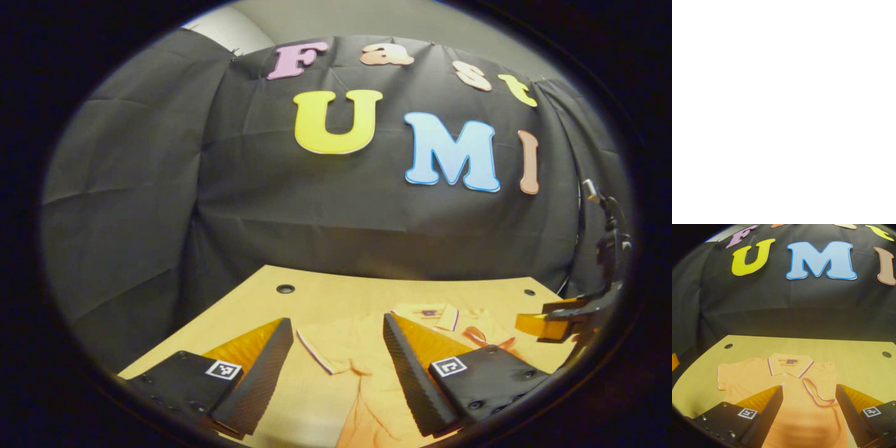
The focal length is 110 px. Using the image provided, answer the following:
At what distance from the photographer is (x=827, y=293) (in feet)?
1.444

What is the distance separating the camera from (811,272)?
422mm

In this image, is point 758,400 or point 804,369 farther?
point 804,369

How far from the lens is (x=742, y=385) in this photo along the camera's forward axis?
0.964 feet

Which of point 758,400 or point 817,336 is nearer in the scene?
point 758,400

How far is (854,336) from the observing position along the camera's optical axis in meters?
0.484

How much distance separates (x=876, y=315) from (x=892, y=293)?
0.193 metres

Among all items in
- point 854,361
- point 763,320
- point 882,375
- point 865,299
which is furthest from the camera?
point 763,320

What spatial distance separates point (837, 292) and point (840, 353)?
1.066 feet

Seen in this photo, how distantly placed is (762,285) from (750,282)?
0.094 meters

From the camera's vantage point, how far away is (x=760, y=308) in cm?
57.6

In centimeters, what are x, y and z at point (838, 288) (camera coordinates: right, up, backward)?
(23.8, 25.9, -41.2)

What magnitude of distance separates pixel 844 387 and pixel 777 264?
2.057 feet

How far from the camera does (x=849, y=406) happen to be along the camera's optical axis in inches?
2.80

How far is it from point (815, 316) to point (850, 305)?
7.50 inches

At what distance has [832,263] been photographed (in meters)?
0.364

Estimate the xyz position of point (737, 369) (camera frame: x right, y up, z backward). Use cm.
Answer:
(-18.9, -13.9, -37.0)

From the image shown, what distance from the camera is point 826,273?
0.399m

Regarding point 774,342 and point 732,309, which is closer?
point 774,342

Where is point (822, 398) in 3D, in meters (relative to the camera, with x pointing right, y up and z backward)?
(0.086, -0.175, -0.209)

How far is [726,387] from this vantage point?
283mm

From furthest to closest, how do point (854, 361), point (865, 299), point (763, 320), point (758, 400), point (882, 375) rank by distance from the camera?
1. point (763, 320)
2. point (865, 299)
3. point (854, 361)
4. point (882, 375)
5. point (758, 400)

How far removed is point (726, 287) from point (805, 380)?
0.754 meters
